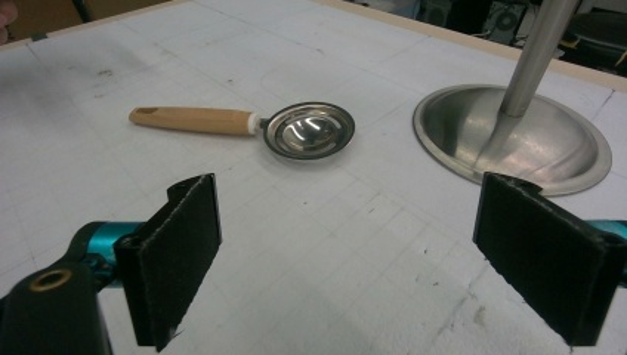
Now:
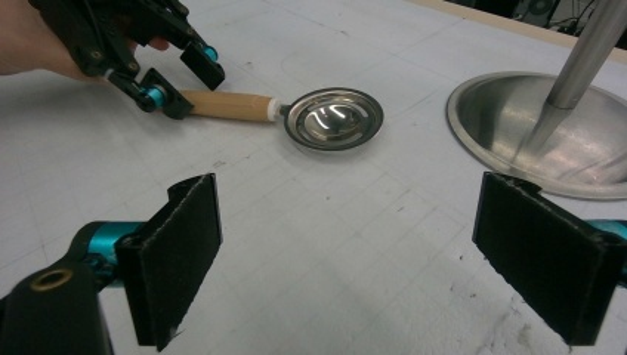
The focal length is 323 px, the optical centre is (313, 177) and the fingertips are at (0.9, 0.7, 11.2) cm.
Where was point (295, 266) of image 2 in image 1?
[276, 265]
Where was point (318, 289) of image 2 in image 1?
[297, 285]
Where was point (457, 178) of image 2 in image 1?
[423, 181]
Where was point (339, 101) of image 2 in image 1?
[314, 114]
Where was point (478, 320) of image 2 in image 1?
[440, 304]
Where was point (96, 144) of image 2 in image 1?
[84, 160]
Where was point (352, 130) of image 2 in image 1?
[326, 141]
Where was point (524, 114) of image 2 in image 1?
[480, 122]
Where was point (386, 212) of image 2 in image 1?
[359, 213]
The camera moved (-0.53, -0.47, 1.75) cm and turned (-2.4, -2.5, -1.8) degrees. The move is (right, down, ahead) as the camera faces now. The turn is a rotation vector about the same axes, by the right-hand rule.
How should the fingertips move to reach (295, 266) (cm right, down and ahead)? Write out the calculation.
Same point in image 1: (276, 265)
Lens distortion: small
With the camera's turn undone = (276, 265) rotated by (2.4, 2.5, 1.8) degrees = (288, 249)
Parallax in y = 249 - 266 = -17 px
Pixels from centre = 249 - 177 = 72 px
Depth = (focal length * move down - pixels from centre * move ahead) / parallax = (323 * (-0.47) - 72 * 1.75) / (-17) = (-151.81 - 126) / (-17) = -277.81 / (-17) = 16.3 cm
Right of the camera = (x - centre x) * depth / focal length = (295 - 313) * 16.3 / 323 = -0.9 cm
Down from the camera = (y - centre y) * depth / focal length = (266 - 177) * 16.3 / 323 = 4.5 cm
Offset = (right, down, depth) - fingertips = (-0.9, 4.5, 16.3) - (0.9, 0.7, 11.2) = (-1.8, 3.8, 5.1) cm
Would closing now pinch that exact spot? no
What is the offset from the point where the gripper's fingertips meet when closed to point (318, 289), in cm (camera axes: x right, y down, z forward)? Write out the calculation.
Same point in image 1: (297, 285)
Lens distortion: small
With the camera's turn undone = (297, 285) rotated by (2.4, 2.5, 1.8) degrees = (308, 270)
Parallax in y = 270 - 289 = -19 px
Pixels from centre = 270 - 177 = 93 px
Depth = (focal length * move down - pixels from centre * move ahead) / parallax = (323 * (-0.47) - 93 * 1.75) / (-19) = (-151.81 - 162.75) / (-19) = -314.56 / (-19) = 16.6 cm
Right of the camera = (x - centre x) * depth / focal length = (318 - 313) * 16.6 / 323 = 0.3 cm
Down from the camera = (y - centre y) * depth / focal length = (289 - 177) * 16.6 / 323 = 5.8 cm
Offset = (right, down, depth) - fingertips = (0.3, 5.8, 16.6) - (0.9, 0.7, 11.2) = (-0.6, 5.1, 5.4) cm
Would closing now pinch that exact spot? no
